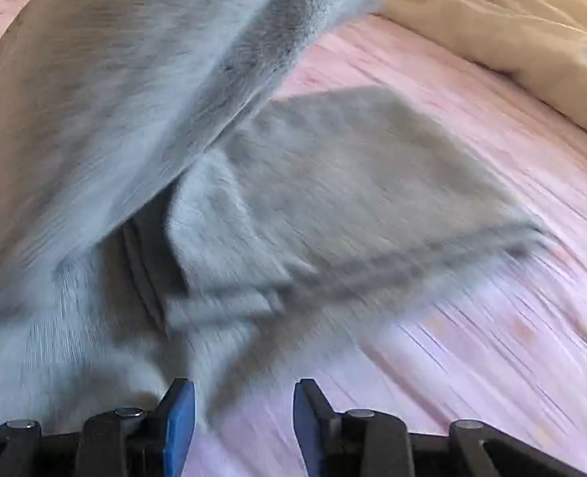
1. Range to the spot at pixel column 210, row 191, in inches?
9.5 inches
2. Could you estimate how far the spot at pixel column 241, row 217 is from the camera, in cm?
23.6 centimetres
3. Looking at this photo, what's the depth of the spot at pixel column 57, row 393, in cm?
15.4 centimetres
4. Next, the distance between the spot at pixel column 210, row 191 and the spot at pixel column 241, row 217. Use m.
0.022 metres
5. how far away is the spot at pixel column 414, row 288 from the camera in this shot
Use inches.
9.2 inches
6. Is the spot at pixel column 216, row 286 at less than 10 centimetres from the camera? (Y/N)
N
